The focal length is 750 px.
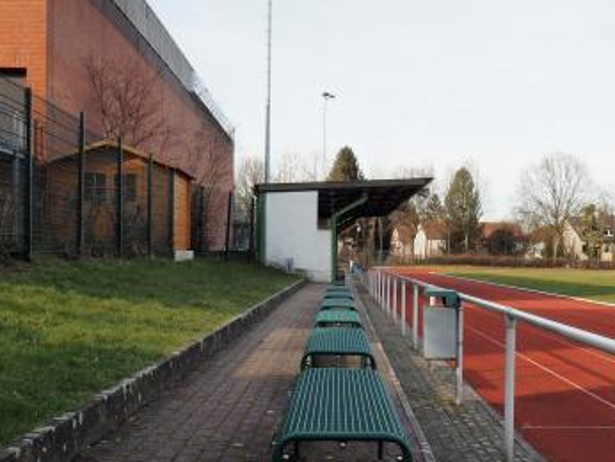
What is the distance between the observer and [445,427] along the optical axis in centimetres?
644

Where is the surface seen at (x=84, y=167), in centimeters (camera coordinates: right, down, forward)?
(-413, -115, 1453)

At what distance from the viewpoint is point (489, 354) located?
11.8 metres

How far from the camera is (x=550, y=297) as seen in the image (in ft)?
89.4

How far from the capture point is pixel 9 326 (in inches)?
293

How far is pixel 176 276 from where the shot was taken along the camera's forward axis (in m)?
17.2

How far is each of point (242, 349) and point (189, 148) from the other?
36362mm

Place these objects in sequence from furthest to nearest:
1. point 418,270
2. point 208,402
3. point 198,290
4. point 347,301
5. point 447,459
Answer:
point 418,270 → point 198,290 → point 347,301 → point 208,402 → point 447,459

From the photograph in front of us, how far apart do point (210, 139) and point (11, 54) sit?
27.6 meters

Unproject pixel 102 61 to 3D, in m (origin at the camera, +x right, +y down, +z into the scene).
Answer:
(-7.70, -6.36, 29.73)

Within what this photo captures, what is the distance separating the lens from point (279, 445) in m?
3.22

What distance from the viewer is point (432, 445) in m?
5.84

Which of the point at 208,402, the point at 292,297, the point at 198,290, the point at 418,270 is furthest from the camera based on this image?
the point at 418,270

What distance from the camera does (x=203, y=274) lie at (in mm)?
19917

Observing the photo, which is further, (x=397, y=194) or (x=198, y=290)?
(x=397, y=194)

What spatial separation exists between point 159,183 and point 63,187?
7.69 m

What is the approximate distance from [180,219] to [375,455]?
20.9 metres

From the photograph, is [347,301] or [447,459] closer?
[447,459]

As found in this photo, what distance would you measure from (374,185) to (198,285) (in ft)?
40.9

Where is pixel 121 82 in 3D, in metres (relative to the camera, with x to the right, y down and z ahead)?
(-7.15, -5.71, 30.41)

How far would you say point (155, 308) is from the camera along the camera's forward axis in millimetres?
11463

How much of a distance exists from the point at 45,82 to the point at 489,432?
22.0 m

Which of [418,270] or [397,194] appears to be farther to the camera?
[418,270]
